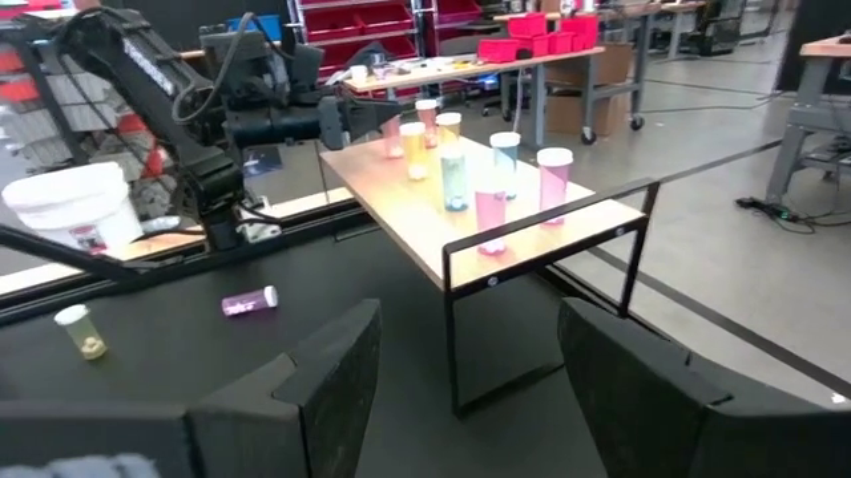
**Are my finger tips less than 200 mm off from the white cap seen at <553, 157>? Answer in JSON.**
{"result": false}

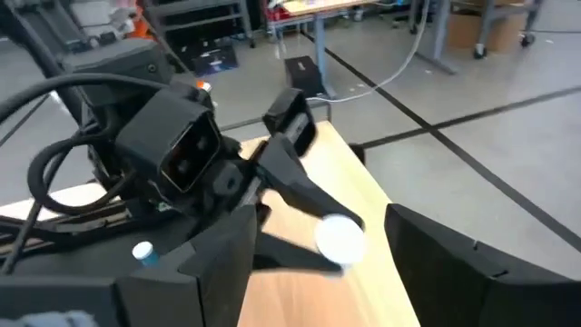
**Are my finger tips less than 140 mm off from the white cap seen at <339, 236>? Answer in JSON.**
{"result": true}

